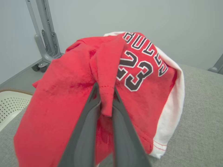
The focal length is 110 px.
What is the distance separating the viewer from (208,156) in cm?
15.6

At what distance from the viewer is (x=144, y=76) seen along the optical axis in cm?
11.2

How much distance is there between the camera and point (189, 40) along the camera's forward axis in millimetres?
540

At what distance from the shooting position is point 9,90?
46.8 cm

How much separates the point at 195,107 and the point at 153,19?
470 millimetres

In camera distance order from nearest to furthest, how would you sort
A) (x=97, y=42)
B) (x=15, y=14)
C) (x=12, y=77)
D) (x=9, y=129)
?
1. (x=97, y=42)
2. (x=9, y=129)
3. (x=15, y=14)
4. (x=12, y=77)

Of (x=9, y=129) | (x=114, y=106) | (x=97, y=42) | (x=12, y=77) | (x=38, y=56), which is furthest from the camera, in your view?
(x=38, y=56)

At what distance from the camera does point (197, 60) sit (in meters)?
0.583

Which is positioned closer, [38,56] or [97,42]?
[97,42]

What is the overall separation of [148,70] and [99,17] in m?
0.616

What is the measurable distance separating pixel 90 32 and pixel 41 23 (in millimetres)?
328

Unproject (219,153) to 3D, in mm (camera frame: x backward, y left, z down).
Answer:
(-159, -144, 94)

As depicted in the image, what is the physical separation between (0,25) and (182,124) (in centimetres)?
76.8

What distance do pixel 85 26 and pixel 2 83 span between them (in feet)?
1.903

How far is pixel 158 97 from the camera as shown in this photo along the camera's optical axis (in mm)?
129

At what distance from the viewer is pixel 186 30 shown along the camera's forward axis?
1.707 feet

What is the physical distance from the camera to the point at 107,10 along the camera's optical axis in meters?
0.572

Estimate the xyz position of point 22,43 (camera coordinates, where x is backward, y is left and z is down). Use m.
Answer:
(-0.595, 0.511, -0.231)

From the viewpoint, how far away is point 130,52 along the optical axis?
112 millimetres

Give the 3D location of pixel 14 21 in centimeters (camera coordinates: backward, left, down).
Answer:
(-51.3, 49.7, -32.0)

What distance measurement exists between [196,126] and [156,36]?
50.2 centimetres

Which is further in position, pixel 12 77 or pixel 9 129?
pixel 12 77

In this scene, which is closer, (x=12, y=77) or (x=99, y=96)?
(x=99, y=96)
